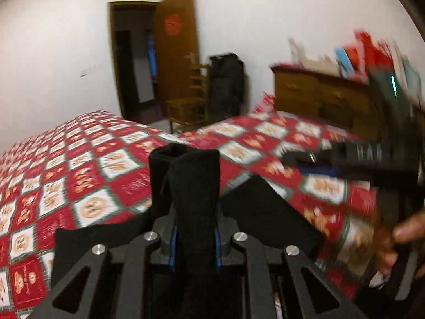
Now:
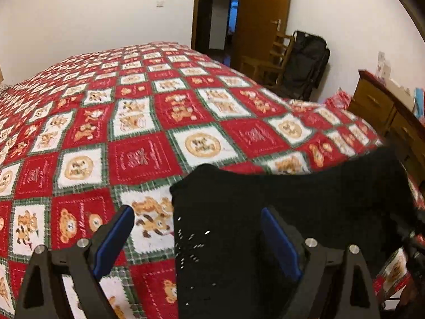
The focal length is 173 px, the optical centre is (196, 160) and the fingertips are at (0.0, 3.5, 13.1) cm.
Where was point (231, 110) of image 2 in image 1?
[122, 168]
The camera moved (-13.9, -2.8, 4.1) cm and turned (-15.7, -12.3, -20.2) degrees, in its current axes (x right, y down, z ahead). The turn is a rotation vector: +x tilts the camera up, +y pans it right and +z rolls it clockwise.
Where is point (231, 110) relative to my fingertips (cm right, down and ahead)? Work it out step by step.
In image 1: (122, 168)
Lens distortion: too large to triangulate
Depth ~ 33.7 cm
Right of the camera ~ 7.3 cm
Down from the camera ~ -10.1 cm
Offset = (right, down, depth) - fingertips = (7.3, -10.1, 33.7) - (0.0, 3.5, 13.1) = (7.3, -13.6, 20.6) cm
Between the fingers? no
